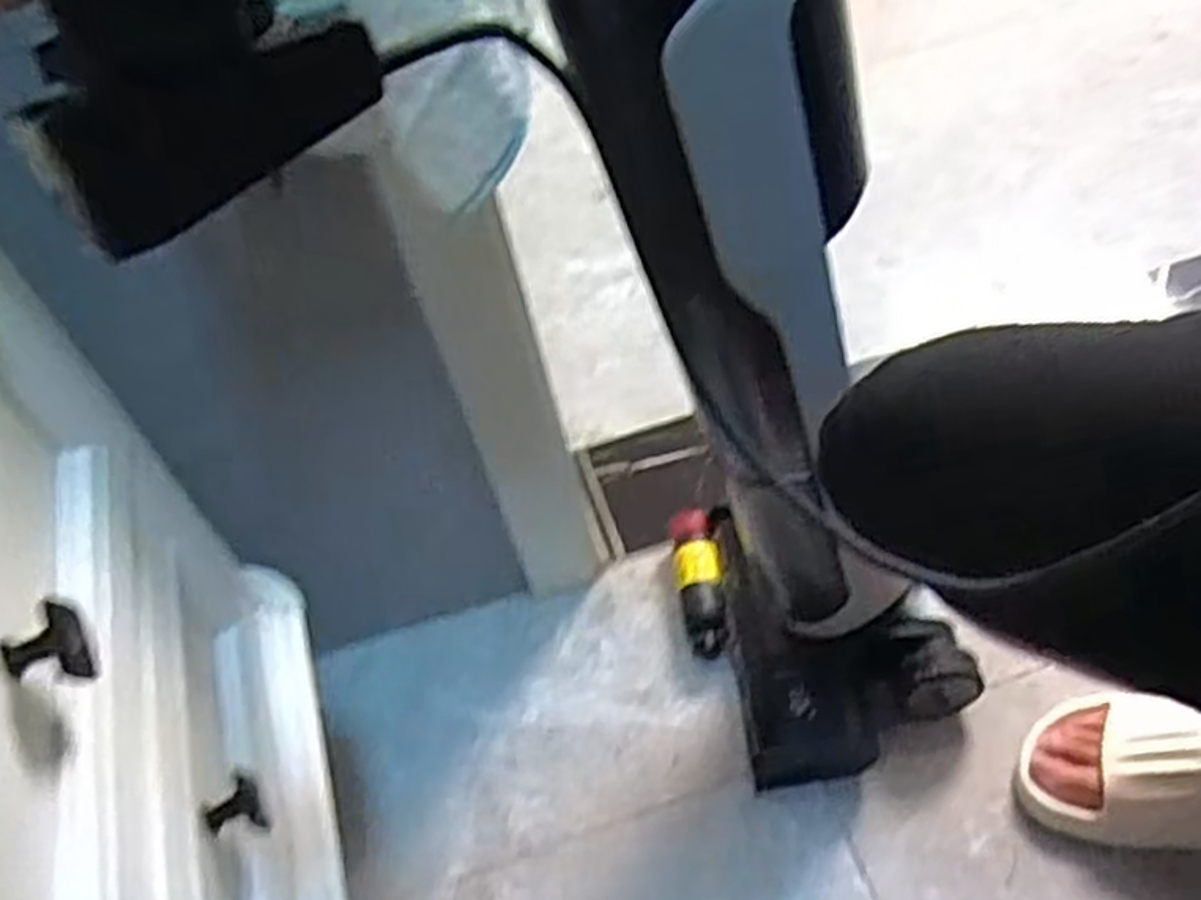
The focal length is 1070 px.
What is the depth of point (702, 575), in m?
0.96
